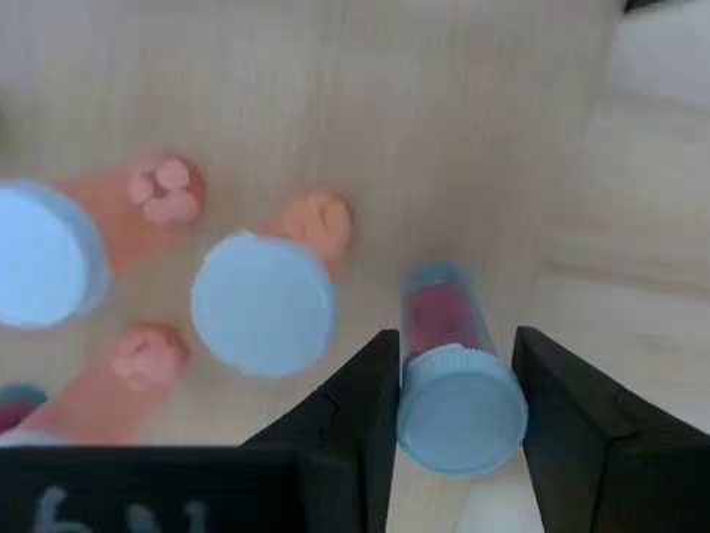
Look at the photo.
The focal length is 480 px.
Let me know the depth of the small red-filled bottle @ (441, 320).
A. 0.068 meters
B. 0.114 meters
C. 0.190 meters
B
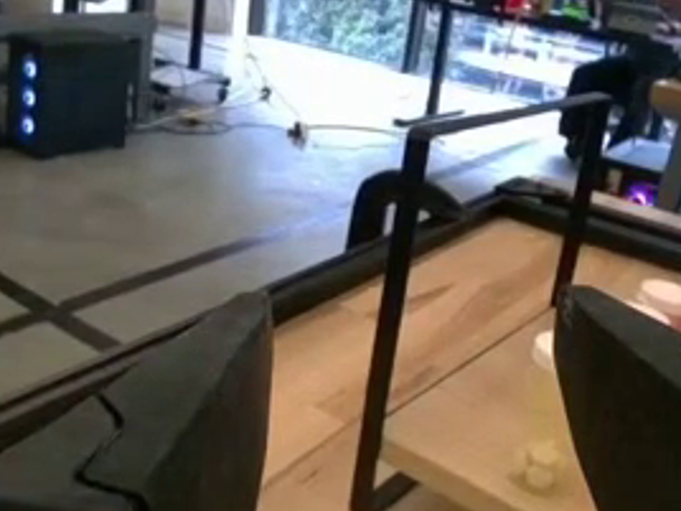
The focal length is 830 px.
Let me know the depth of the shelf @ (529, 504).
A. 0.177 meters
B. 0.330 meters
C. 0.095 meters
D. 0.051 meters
B
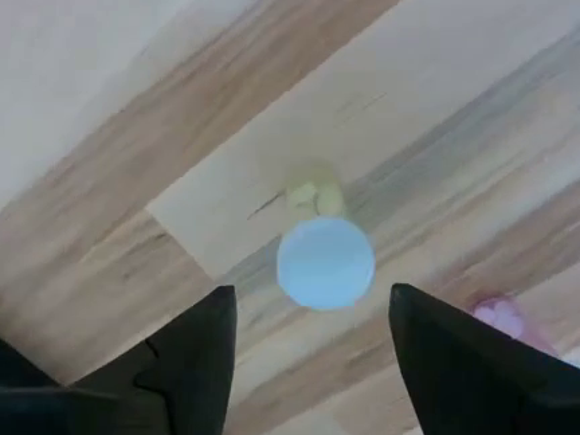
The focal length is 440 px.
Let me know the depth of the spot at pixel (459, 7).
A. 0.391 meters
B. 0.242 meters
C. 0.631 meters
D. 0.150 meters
D
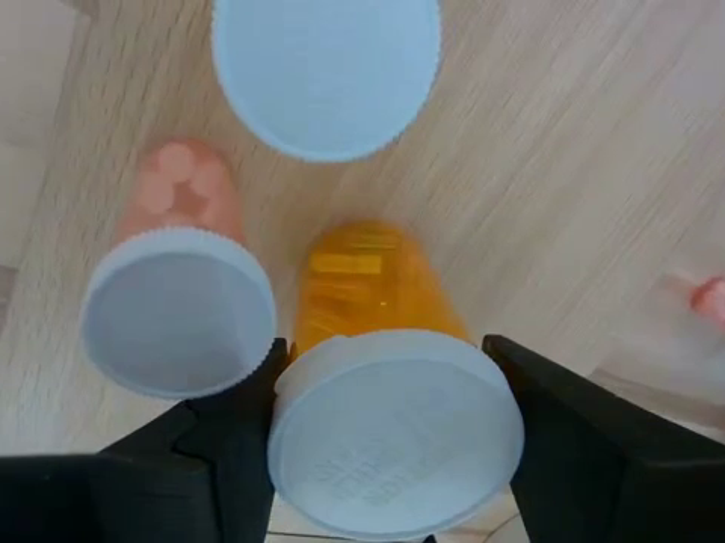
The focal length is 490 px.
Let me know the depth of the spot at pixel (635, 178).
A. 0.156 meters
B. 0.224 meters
A
